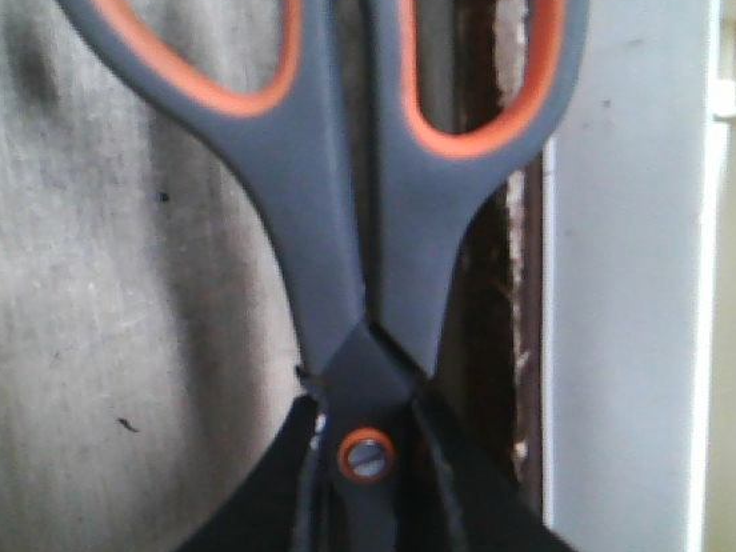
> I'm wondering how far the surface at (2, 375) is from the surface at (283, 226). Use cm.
~8.6 centimetres
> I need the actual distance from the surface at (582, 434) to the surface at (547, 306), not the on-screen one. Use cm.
~2.4 centimetres
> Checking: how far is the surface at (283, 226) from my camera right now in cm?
~9.1 centimetres
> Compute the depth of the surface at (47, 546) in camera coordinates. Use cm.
~14.9 centimetres
